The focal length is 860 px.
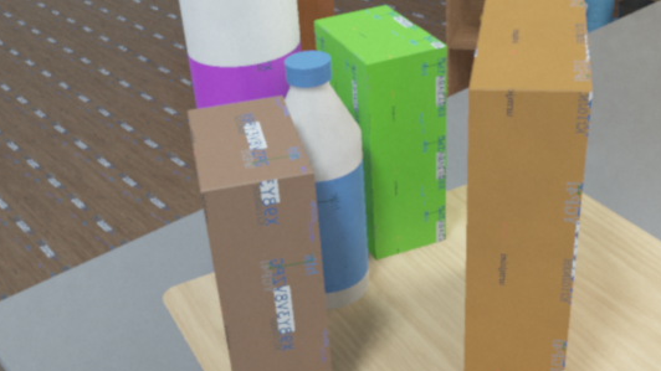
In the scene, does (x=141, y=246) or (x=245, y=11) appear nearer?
(x=245, y=11)

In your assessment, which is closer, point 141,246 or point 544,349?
point 544,349

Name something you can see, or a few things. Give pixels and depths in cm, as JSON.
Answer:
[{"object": "box", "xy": [265, 258], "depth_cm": 47.2}]

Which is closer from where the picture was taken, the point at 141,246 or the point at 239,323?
the point at 239,323

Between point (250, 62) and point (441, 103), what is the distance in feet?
0.47

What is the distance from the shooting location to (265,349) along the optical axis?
1.654 ft

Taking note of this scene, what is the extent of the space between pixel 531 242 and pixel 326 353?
0.14 meters

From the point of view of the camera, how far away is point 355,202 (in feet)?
1.96

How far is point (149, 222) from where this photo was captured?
2514 mm

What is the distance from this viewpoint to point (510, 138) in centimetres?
43.0

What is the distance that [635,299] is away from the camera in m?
0.62

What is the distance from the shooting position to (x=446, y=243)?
27.17 inches

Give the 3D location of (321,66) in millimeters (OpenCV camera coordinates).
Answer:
(-6, -76, 552)

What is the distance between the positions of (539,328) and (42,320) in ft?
1.21

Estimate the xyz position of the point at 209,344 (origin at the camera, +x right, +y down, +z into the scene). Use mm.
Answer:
(-86, 112, 604)

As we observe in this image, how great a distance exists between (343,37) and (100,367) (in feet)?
0.96

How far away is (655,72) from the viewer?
3.070ft

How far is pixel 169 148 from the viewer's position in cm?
291.3
